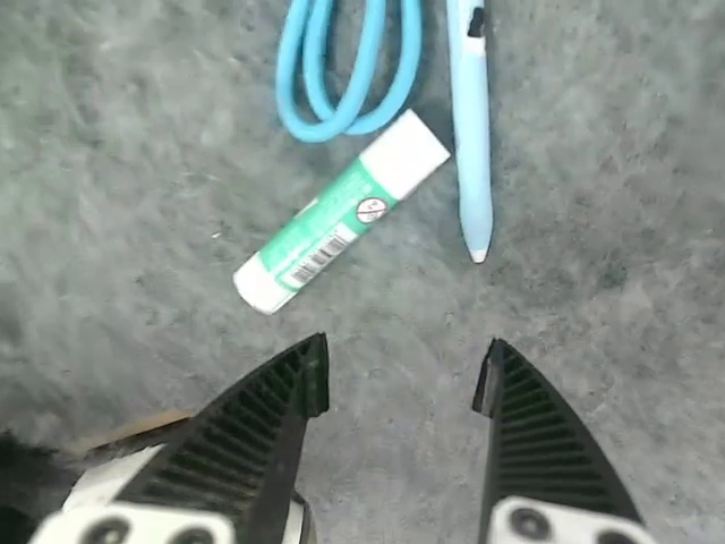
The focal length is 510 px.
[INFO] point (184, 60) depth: 16.0 centimetres.
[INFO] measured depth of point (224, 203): 17.7 centimetres.
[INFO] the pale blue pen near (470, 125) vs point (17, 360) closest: The pale blue pen near (470, 125).
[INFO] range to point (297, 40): 15.6 centimetres.
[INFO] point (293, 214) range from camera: 17.9 centimetres.
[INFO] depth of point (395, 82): 15.7 centimetres.
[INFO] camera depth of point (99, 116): 16.5 centimetres.
